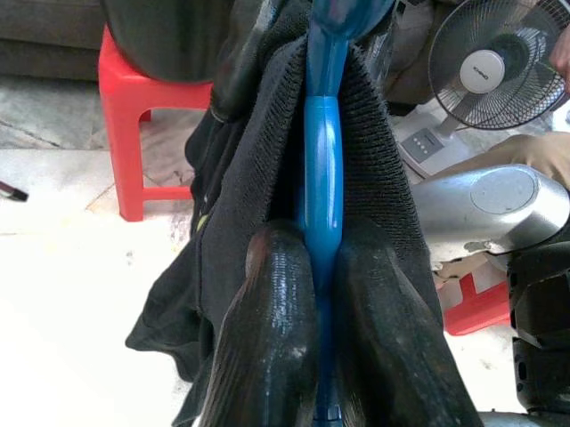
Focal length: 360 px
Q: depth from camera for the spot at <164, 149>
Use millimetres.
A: It's 1058 mm away.
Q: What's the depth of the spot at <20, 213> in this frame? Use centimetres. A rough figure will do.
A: It's about 87 cm away.
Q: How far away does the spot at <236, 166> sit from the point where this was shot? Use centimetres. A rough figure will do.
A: Looks like 11 cm.
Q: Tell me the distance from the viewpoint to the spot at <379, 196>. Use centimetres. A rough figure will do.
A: That's 10 cm.
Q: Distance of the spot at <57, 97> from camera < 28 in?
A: No.
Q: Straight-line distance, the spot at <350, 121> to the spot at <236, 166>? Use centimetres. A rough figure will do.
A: They're about 4 cm apart.
